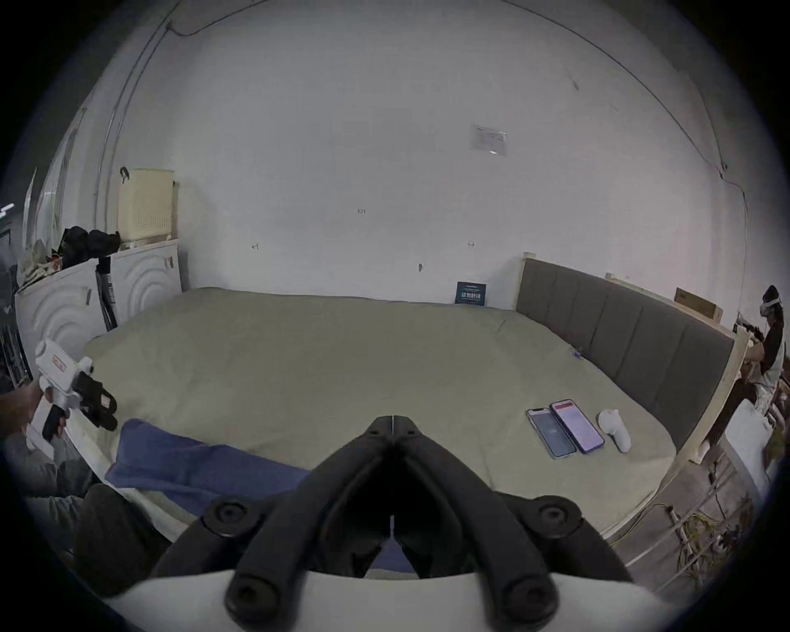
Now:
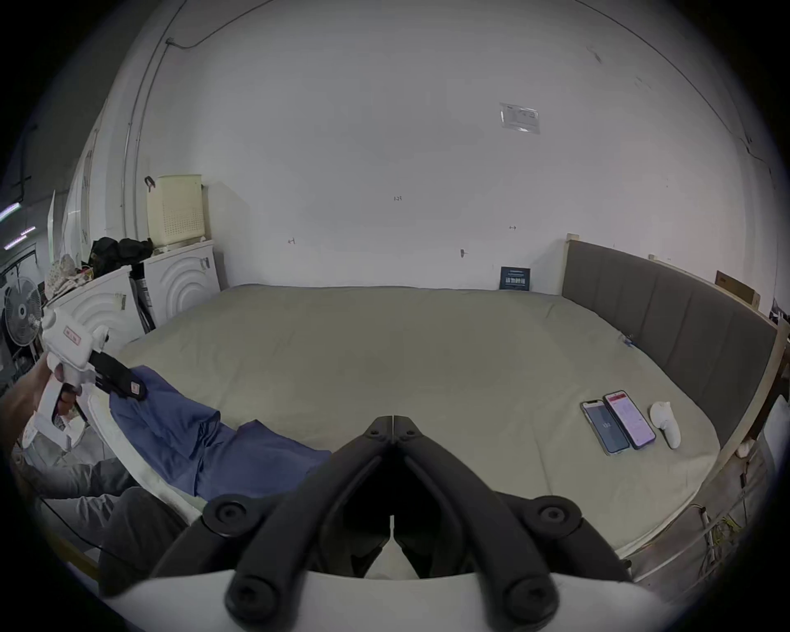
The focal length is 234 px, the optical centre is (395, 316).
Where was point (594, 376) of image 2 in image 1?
[541, 386]
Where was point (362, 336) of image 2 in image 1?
[317, 344]
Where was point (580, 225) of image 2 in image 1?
[538, 244]
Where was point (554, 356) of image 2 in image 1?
[502, 367]
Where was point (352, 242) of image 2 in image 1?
[314, 251]
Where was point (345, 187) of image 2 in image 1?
[311, 197]
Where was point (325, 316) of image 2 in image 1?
[283, 323]
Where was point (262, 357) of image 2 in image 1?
[220, 360]
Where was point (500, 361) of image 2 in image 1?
[448, 371]
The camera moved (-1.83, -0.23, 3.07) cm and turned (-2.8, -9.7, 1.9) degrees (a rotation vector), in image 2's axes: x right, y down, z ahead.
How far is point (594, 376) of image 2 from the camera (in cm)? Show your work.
In image 1: (541, 386)
Lens distortion: too large to triangulate
Depth by eye ≈ 44.1 cm
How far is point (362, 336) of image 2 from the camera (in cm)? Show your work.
In image 1: (317, 344)
Lens distortion: small
Corrected for the turn = (317, 344) rotated by (2.8, 9.7, -1.9) degrees = (360, 333)
Shift in y = 333 - 336 = -3 px, too small to triangulate
Depth by eye ≈ 69.5 cm
